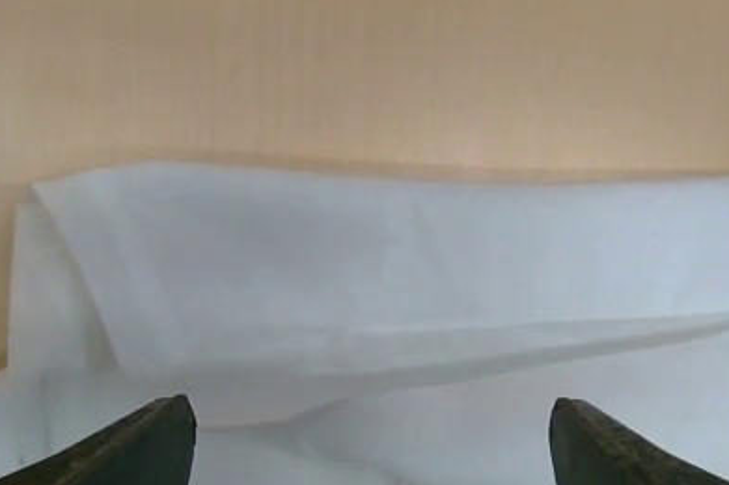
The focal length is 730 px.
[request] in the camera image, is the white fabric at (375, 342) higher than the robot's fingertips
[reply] yes
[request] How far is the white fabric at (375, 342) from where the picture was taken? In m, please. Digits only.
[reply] 0.230
